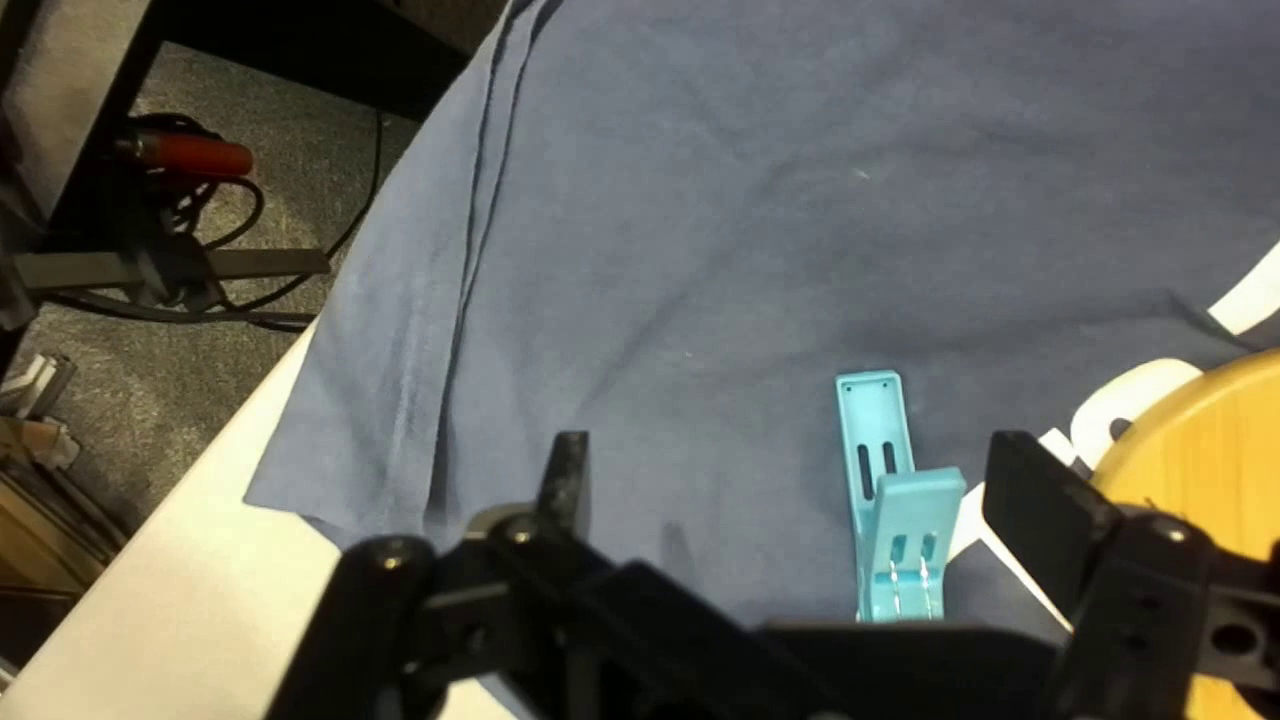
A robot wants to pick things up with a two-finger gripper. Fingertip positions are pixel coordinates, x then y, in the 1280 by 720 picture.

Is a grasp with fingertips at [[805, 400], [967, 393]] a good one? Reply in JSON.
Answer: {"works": false, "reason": "misses"}

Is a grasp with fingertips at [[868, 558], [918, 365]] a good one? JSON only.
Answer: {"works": false, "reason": "slips"}

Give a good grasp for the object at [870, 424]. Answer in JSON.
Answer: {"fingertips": [[817, 502], [975, 488]]}

